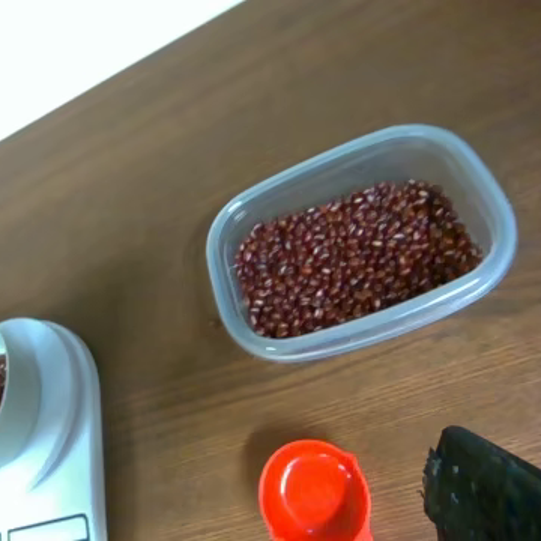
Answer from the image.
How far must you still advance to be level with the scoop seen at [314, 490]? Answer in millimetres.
130 mm.
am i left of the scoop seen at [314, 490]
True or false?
true
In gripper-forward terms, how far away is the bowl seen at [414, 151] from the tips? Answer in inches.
Something like 8.7 in.
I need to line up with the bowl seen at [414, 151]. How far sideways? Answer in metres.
From here, 0.125 m right.
